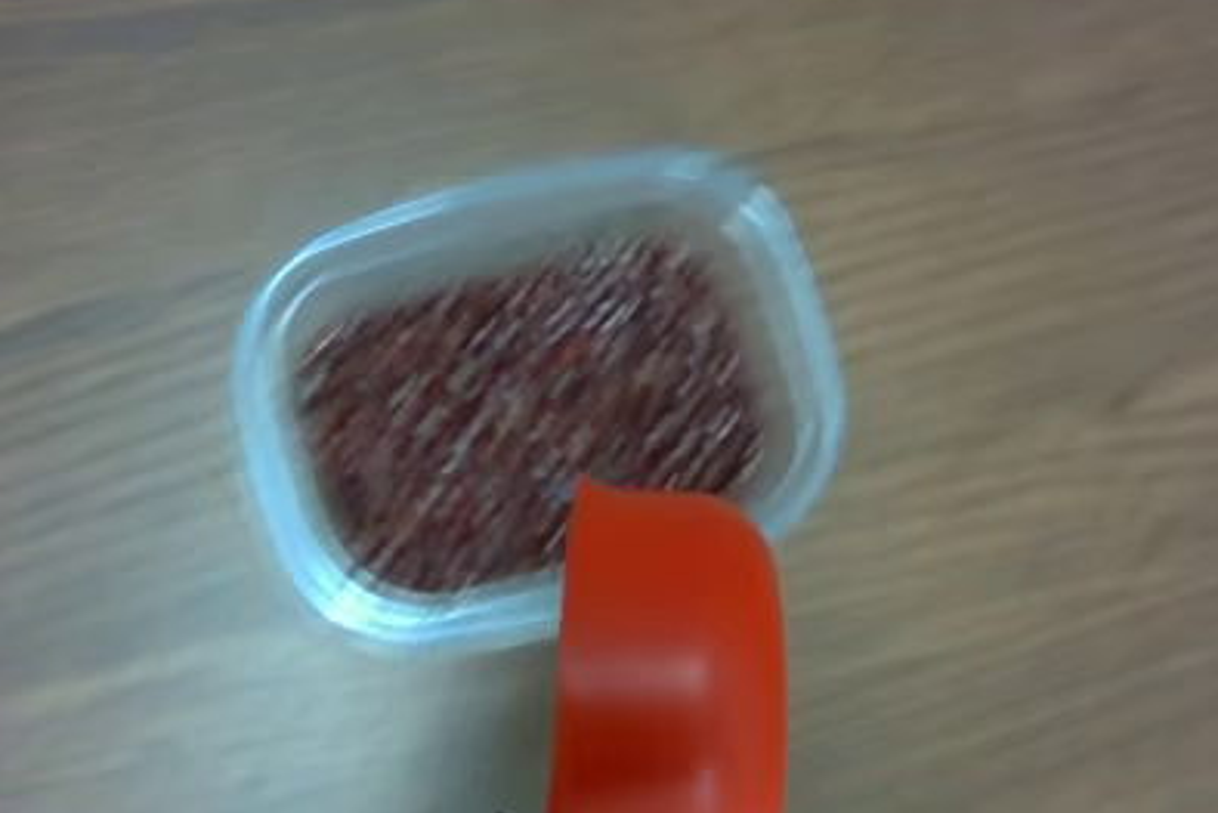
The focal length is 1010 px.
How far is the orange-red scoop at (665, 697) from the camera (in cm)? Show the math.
Real span ~ 2.9 cm
Endpoints: (560, 691), (782, 704)
Span in the image = sqrt((782 - 560)**2 + (704 - 691)**2) = 222 px
Distance = focal length * real span / span in the image = 1010 * 2.9 / 222 = 13.2 cm
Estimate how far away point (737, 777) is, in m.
0.13
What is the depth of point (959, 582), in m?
0.36
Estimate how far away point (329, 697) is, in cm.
32.6
